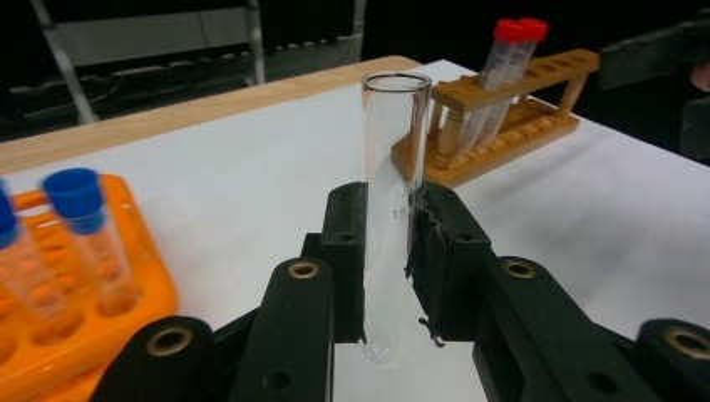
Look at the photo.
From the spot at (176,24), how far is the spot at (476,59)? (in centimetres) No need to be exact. 121 centimetres
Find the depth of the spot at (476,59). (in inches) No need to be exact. 43 inches
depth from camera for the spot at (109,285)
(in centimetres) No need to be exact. 15 centimetres
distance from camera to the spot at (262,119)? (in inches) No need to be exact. 15 inches
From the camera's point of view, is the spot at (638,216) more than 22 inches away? No
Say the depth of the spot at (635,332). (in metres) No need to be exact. 0.23 metres
